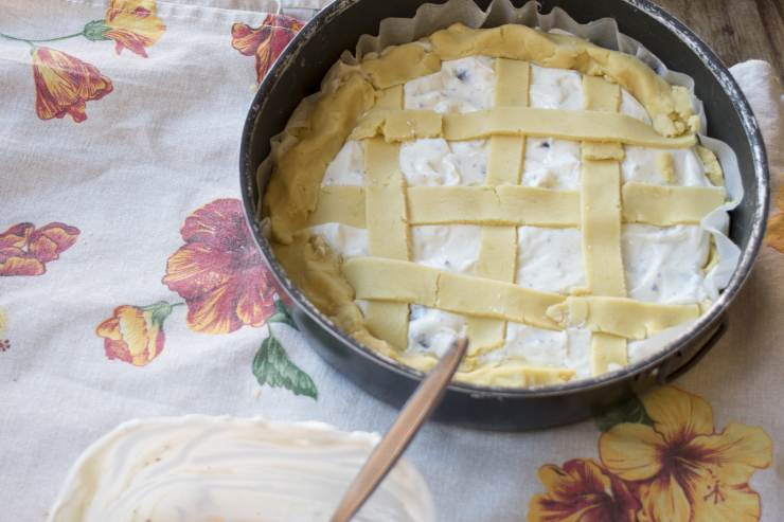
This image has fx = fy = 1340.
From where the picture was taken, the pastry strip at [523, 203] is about 26 inches away.
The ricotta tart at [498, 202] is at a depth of 26 inches.
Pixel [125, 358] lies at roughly 26 inches from the camera.
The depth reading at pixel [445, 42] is 29 inches.
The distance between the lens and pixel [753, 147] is 26 inches.
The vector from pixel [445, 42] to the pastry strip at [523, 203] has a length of 4 inches.
